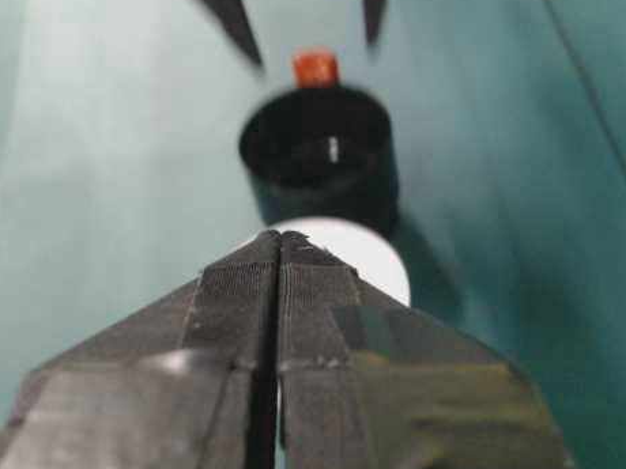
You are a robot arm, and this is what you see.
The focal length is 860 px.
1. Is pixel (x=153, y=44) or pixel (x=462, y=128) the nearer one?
pixel (x=462, y=128)
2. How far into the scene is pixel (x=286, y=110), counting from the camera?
about 428 mm
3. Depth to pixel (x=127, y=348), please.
about 71 mm
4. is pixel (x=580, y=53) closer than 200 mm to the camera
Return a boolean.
false
